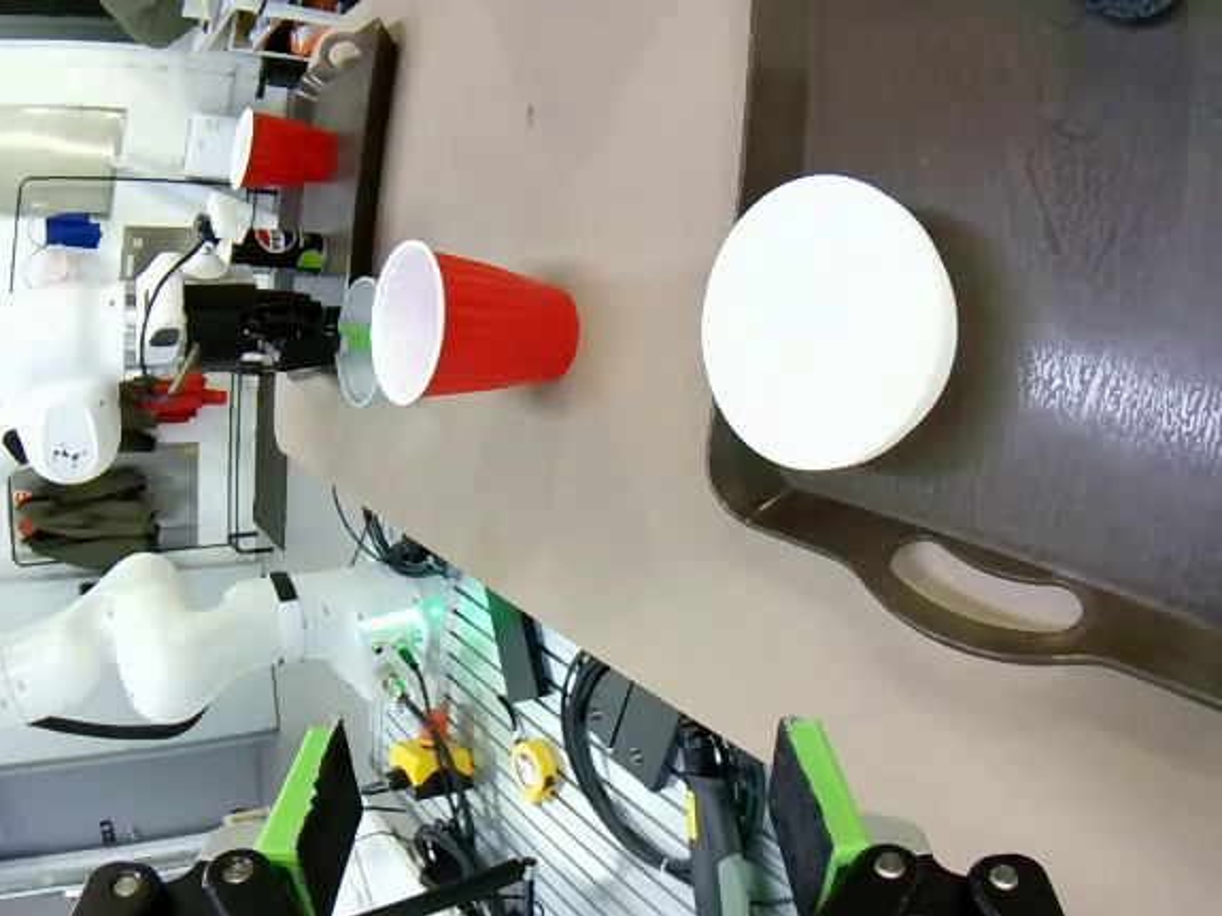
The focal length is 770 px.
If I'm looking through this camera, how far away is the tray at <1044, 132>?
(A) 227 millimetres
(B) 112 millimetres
A
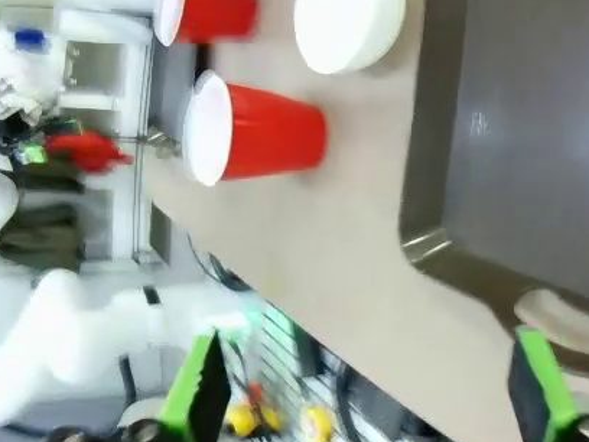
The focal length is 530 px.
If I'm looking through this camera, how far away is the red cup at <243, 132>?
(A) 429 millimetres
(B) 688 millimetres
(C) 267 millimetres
A
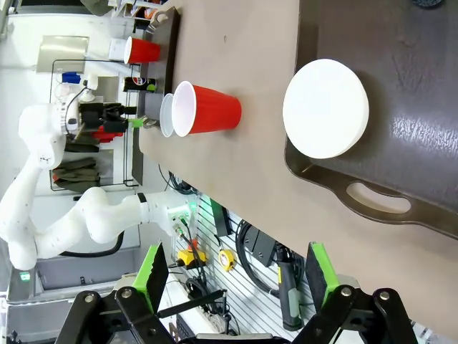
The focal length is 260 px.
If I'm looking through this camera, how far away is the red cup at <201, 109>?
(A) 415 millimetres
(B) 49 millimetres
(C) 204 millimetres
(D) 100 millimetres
A
